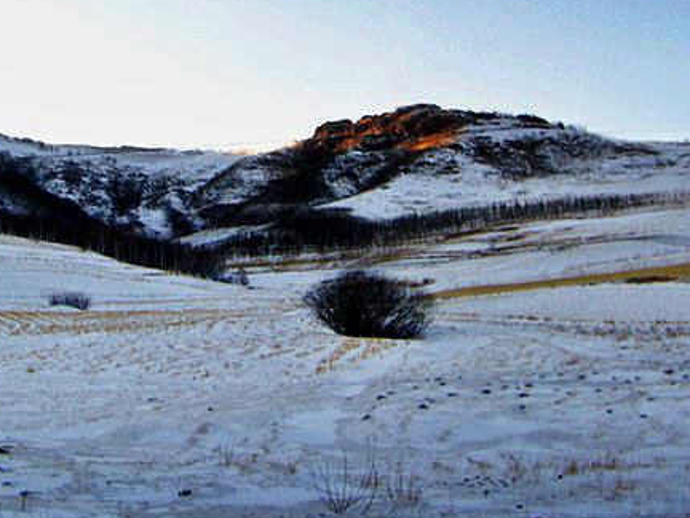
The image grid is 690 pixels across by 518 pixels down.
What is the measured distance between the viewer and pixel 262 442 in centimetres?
1149

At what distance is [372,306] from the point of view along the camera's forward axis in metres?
26.8

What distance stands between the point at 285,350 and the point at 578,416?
1112 cm

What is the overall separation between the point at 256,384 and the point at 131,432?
5082mm

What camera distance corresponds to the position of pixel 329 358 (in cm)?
2019

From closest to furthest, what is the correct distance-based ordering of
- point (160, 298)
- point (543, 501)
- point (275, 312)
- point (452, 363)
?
point (543, 501) < point (452, 363) < point (275, 312) < point (160, 298)

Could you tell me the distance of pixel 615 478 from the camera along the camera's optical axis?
9211 millimetres

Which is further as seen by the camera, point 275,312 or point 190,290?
point 190,290

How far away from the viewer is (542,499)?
840cm

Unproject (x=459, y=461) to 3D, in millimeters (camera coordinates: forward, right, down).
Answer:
(10406, 1749, 3103)

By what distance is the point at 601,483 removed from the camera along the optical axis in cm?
901

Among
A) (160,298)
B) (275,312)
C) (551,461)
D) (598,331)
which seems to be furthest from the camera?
(160,298)

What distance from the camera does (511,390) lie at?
15.2 meters

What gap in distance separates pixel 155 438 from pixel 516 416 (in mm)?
6711

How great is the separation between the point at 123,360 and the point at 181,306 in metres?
37.3

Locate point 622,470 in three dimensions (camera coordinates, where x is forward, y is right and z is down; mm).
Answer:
(9575, 3890, 2975)

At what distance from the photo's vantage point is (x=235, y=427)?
12.4m

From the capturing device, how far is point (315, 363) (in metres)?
19.6

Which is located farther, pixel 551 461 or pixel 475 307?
pixel 475 307

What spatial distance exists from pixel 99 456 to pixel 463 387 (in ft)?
27.7

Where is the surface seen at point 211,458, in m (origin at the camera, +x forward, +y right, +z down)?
(10.53, -2.09, 3.11)

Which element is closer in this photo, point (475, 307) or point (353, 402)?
point (353, 402)

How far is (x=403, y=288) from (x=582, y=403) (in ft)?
51.0
